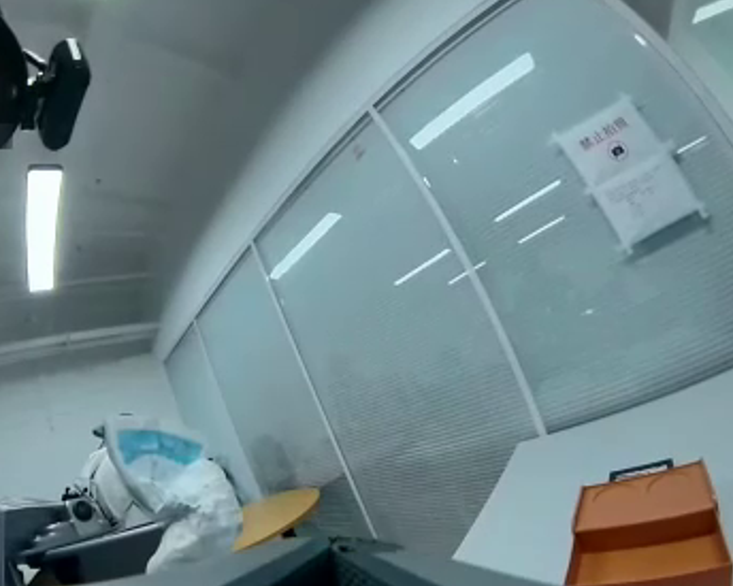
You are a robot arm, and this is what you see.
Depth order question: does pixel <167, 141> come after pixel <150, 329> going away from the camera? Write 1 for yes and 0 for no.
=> 0
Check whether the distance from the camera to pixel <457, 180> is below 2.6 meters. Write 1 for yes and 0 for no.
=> 1
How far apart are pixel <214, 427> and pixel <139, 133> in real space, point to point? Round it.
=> 2.6 meters
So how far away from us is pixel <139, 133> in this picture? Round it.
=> 2.2 meters
